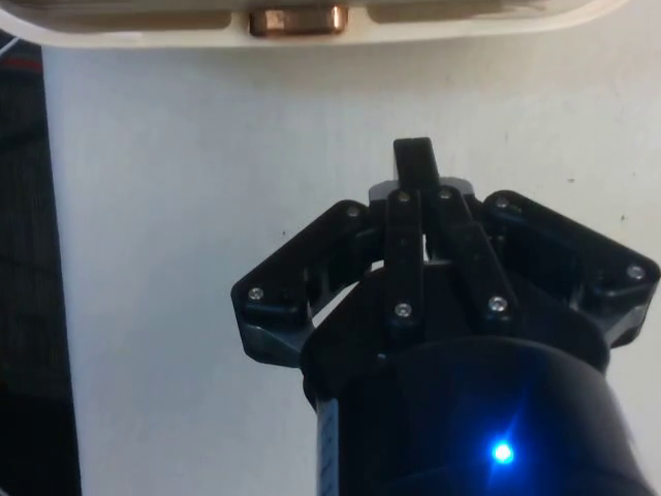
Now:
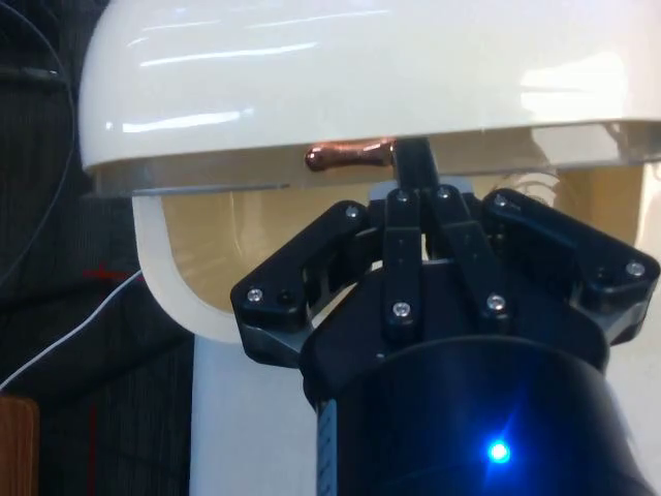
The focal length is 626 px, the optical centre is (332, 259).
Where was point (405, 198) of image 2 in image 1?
moved
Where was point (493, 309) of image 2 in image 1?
moved
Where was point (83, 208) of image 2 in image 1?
out of view
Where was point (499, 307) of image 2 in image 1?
moved
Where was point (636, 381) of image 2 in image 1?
[601, 130]
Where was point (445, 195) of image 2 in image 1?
moved
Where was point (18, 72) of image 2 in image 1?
out of view
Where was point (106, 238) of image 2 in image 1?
out of view
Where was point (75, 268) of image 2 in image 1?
out of view
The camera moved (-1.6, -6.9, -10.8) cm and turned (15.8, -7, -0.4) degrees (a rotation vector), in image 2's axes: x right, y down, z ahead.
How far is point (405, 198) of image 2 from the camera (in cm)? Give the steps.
Same point in image 1: it moved, so can't triangulate
Depth by eye ≈ 18.1 cm
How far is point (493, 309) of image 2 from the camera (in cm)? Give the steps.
Same point in image 1: it moved, so can't triangulate
Depth by eye ≈ 13.6 cm
